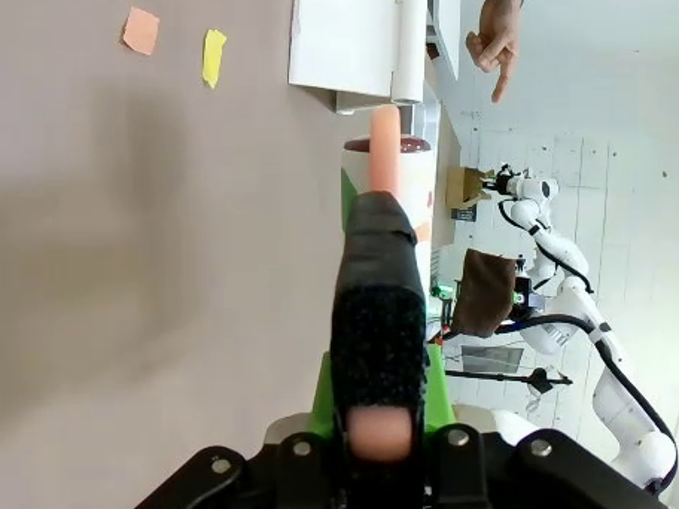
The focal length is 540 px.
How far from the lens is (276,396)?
1.392 feet

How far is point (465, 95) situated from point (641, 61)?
1.52 meters

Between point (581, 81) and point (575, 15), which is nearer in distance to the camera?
point (575, 15)

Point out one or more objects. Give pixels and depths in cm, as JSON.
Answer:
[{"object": "scraps", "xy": [213, 57], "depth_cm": 28.5}, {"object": "table", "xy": [24, 246], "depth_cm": 17.4}]

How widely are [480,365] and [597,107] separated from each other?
235.4cm

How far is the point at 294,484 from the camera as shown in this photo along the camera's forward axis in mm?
95

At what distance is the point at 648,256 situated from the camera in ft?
12.54

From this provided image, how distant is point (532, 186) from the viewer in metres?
2.33

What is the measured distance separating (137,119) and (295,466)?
0.616ft

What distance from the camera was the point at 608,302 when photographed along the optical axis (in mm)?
3969

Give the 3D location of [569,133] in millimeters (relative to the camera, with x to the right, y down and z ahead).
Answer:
(1857, -982, 4006)

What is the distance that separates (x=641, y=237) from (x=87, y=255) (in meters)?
4.41

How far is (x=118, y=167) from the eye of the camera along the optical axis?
0.22m

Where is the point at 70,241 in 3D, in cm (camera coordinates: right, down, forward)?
(-10.8, -0.5, 19.8)

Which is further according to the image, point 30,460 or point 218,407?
point 218,407

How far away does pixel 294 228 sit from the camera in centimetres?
43.3

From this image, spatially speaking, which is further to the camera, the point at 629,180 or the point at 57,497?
the point at 629,180

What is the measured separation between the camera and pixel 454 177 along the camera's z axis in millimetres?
2801
